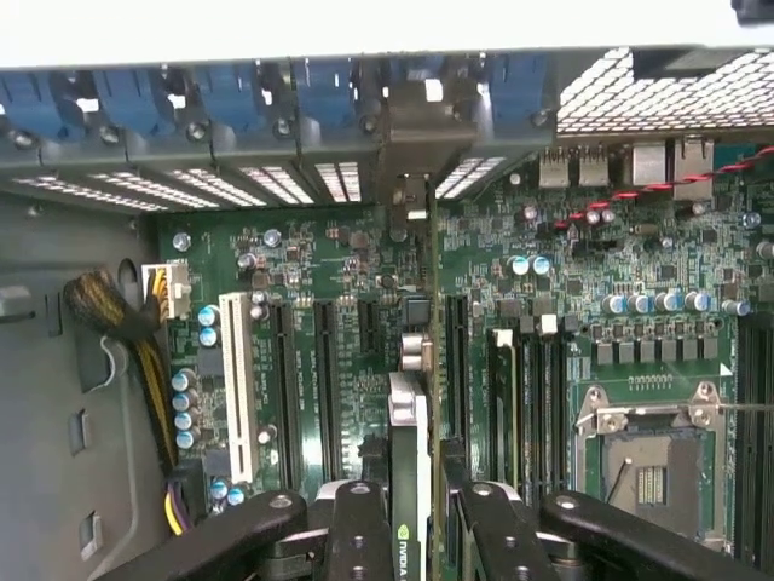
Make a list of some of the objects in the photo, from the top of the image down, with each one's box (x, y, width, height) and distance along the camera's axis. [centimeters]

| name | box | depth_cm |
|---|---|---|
| green motherboard | [158, 169, 612, 382] | 23.0 |
| blue capacitor | [530, 255, 20, 21] | 22.1 |
| white power connector | [141, 263, 51, 57] | 20.4 |
| black yellow cable bundle | [64, 270, 114, 206] | 15.3 |
| white PCI slot | [219, 293, 39, 190] | 21.2 |
| black RAM slot | [445, 295, 25, 173] | 21.8 |
| black RAM slot | [357, 299, 23, 56] | 21.7 |
| black RAM slot | [313, 300, 32, 181] | 22.5 |
| black RAM slot | [270, 304, 32, 186] | 22.0 |
| blue capacitor | [197, 305, 23, 22] | 21.5 |
| blue capacitor | [198, 327, 21, 20] | 21.6 |
| black RAM slot | [486, 330, 21, 152] | 22.9 |
| black RAM slot | [550, 334, 18, 159] | 23.0 |
| blue capacitor | [172, 368, 25, 24] | 21.8 |
| blue capacitor | [172, 391, 24, 22] | 21.8 |
| blue capacitor | [175, 430, 21, 20] | 22.0 |
| blue capacitor | [209, 481, 20, 20] | 22.3 |
| blue capacitor | [226, 487, 20, 19] | 22.4 |

